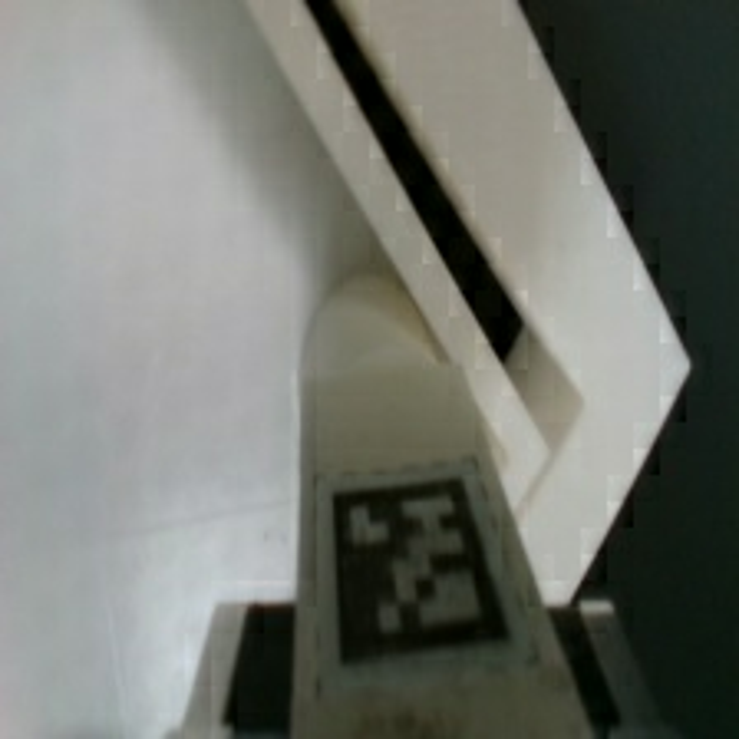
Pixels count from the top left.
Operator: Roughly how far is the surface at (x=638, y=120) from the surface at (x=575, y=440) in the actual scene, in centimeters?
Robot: That's roughly 5.3cm.
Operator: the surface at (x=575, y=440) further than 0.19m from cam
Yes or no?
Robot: no
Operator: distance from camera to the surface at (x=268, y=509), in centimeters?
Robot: Its depth is about 12.7cm.
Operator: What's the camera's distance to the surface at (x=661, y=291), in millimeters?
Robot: It's 147mm away.
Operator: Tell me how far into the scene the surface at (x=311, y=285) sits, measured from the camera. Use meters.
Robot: The surface at (x=311, y=285) sits about 0.123m away.
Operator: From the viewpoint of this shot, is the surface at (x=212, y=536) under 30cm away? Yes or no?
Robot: yes
